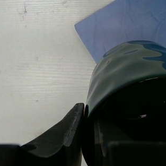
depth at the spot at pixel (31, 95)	35.4 cm
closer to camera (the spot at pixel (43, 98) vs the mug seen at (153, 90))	the mug seen at (153, 90)
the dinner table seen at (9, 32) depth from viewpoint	31.9 cm
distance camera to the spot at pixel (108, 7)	29.6 cm
